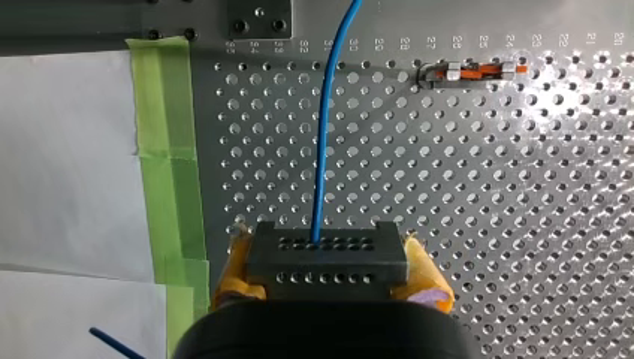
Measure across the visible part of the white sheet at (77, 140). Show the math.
Physical size ≈ 19.9 cm
Edge pixels: (77, 54), (77, 272)
Size in the image = 272 − 54 = 218 px
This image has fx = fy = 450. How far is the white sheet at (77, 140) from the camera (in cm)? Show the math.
Depth = focal length × physical size / size in the image = 450 × 19.9 / 218 = 41.1 cm
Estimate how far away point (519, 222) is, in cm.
38.5
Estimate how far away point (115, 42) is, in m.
0.38
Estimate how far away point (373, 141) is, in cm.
37.4
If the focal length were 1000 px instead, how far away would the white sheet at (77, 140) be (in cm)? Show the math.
Depth = focal length × physical size / size in the image = 1000 × 19.9 / 218 = 91.3 cm
